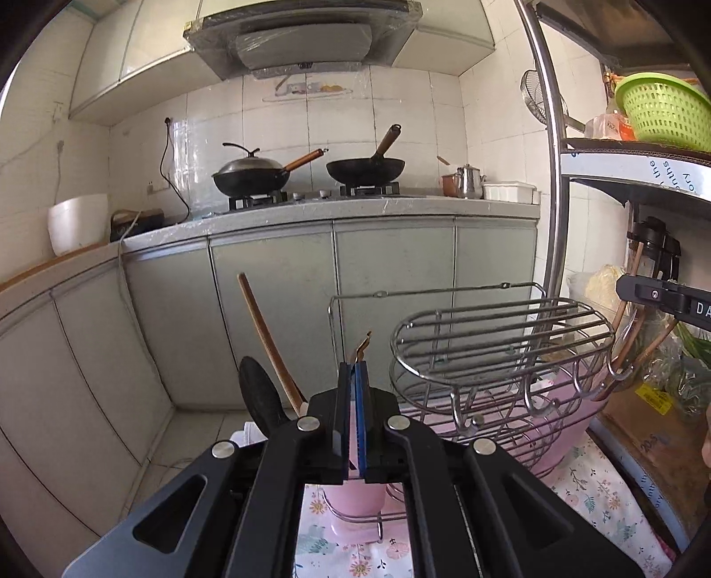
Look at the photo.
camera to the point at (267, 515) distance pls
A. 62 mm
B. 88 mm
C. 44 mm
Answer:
C
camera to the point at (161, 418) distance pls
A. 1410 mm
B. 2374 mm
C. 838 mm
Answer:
C
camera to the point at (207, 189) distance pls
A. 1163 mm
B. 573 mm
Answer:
A
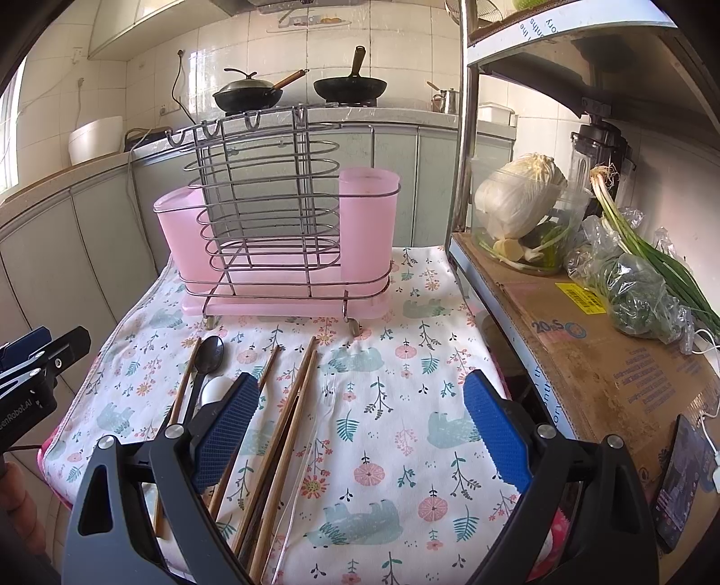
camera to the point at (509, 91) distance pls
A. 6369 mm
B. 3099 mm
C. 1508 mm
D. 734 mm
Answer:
D
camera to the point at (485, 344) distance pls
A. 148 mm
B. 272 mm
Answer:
B
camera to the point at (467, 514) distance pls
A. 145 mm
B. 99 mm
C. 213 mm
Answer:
A
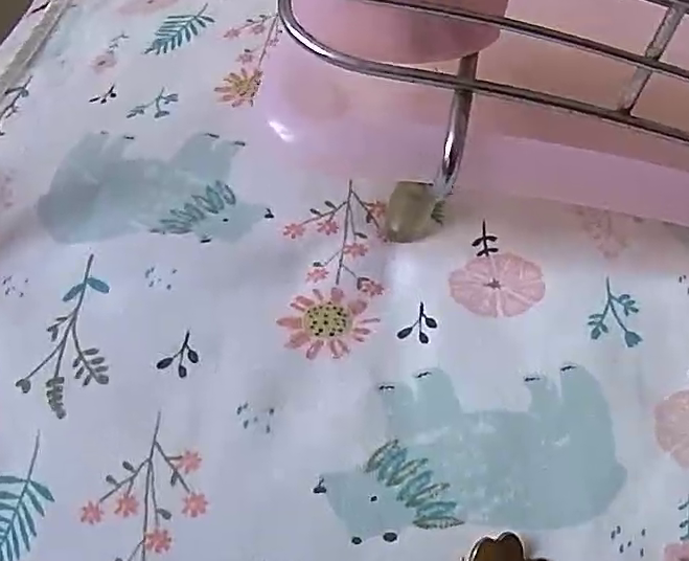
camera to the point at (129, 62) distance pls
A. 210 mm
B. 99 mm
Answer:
A
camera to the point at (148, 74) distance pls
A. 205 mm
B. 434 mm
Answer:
A
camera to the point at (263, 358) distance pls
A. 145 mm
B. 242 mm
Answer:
A
